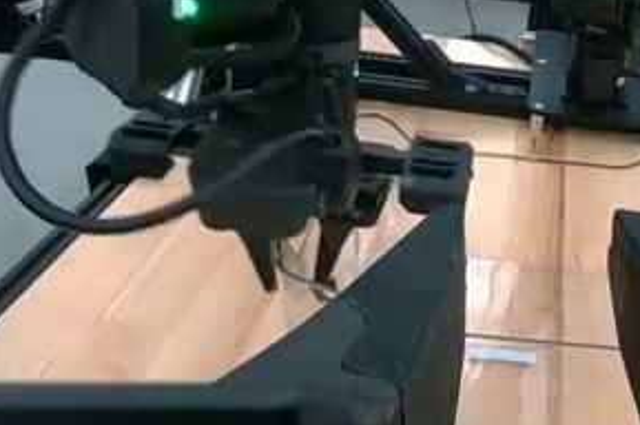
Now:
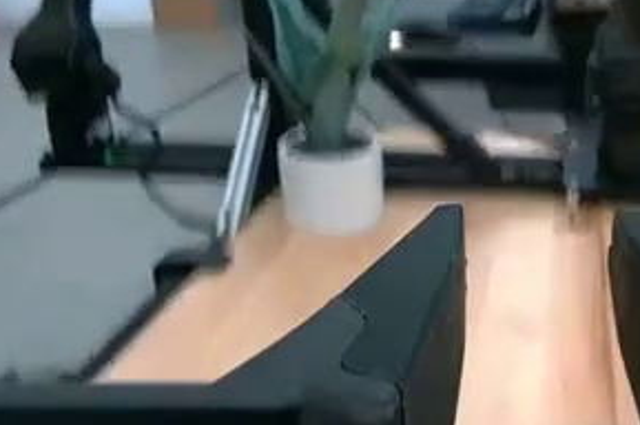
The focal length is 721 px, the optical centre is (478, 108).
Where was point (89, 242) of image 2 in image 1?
[36, 100]
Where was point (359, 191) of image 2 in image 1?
hidden
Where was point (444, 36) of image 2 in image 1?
out of view
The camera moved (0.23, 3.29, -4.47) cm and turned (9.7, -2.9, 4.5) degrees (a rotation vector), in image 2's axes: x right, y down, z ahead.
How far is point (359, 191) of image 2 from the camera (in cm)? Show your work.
Match in image 1: hidden, so can't triangulate
Estimated depth ≈ 65.9 cm
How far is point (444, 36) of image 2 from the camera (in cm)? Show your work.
Match in image 1: out of view, so can't triangulate
Estimated depth ≈ 110.9 cm
